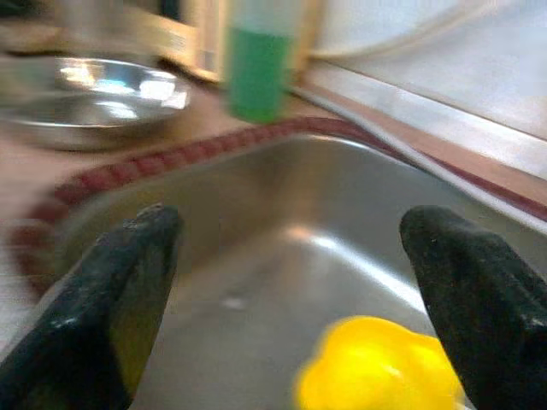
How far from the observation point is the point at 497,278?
6.3 centimetres

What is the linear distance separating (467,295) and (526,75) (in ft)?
1.170

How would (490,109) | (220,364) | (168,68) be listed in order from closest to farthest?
(220,364) < (490,109) < (168,68)

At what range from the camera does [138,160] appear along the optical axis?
0.252 meters

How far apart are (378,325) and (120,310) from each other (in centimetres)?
27.5

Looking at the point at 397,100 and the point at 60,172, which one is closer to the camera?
the point at 60,172

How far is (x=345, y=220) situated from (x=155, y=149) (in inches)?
9.15

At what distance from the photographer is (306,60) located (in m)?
0.472

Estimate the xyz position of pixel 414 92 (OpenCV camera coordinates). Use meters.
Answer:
(0.166, -0.128, 0.400)

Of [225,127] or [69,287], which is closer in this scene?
[69,287]

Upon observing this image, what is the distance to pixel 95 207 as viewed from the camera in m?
0.221

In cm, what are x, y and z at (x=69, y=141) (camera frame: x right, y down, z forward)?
(-13.6, -4.0, 22.9)

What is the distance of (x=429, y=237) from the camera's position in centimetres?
8.5

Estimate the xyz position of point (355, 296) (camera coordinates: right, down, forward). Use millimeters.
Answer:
(89, 103, 372)

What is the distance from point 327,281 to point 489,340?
328 mm

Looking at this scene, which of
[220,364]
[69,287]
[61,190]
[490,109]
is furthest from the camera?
[490,109]

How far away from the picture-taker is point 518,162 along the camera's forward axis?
0.354m

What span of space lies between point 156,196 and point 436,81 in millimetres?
323

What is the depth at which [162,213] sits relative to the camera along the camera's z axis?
9.1 centimetres

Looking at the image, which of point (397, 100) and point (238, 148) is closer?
point (238, 148)

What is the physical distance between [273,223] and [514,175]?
25.3 cm

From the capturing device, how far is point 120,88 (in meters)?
0.323

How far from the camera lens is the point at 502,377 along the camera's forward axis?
0.062 meters
